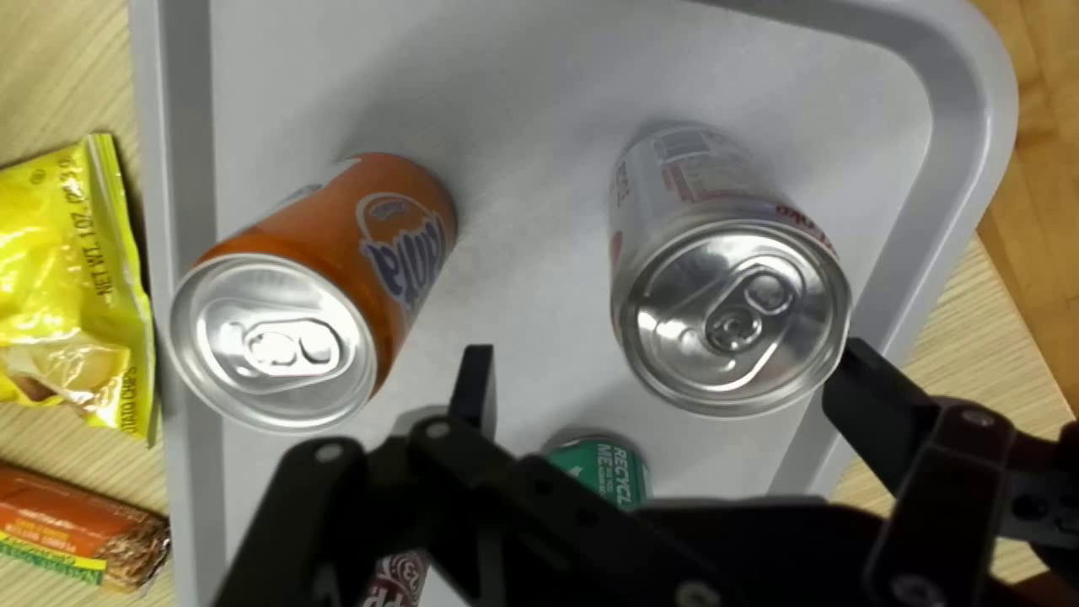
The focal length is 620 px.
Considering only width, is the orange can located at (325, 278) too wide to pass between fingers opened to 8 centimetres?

no

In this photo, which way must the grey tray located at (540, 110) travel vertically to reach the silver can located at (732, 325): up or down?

down

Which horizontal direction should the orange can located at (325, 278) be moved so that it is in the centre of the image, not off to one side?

right

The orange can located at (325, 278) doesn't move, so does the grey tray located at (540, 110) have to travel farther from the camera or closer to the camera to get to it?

closer

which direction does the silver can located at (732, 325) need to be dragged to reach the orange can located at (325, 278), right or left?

left

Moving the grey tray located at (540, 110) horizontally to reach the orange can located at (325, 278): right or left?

left

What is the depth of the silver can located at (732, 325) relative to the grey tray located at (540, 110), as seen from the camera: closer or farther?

closer

